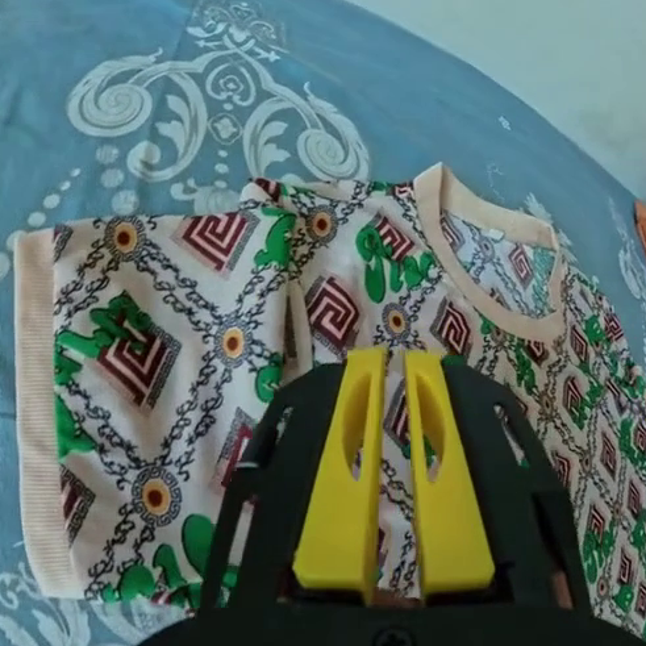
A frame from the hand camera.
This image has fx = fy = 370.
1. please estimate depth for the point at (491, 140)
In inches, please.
19.8 inches or so.
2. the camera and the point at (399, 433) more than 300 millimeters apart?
No.
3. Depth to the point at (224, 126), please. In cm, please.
Its depth is about 30.4 centimeters.
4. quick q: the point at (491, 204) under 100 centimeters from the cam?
Yes.
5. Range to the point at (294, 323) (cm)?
Around 25.4 centimeters.
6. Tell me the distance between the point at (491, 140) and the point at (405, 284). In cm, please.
Best guess: 37.1 centimeters.
